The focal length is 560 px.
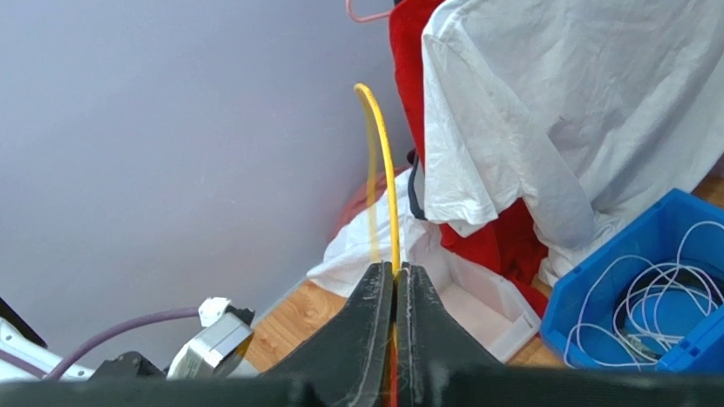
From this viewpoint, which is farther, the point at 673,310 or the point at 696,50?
the point at 673,310

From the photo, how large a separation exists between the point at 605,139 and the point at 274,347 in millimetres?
569

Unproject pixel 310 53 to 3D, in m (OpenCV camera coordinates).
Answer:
(-0.081, -0.240, 0.907)

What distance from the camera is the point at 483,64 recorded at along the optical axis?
491 mm

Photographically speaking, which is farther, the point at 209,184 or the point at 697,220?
the point at 209,184

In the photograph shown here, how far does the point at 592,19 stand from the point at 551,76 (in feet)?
0.204

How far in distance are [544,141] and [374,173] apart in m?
0.517

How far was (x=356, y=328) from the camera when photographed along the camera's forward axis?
9.6 cm

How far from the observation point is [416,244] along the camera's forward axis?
2.415ft

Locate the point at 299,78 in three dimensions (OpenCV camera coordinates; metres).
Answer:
(-0.099, -0.201, 0.908)

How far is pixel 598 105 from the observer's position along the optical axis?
0.581m

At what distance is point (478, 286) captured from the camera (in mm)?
768

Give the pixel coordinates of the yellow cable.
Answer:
(391, 177)

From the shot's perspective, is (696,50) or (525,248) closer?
(696,50)

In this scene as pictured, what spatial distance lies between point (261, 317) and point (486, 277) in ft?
1.408

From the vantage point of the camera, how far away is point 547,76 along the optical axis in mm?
532

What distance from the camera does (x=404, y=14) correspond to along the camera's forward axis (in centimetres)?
54.0

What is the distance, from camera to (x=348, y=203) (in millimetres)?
1043
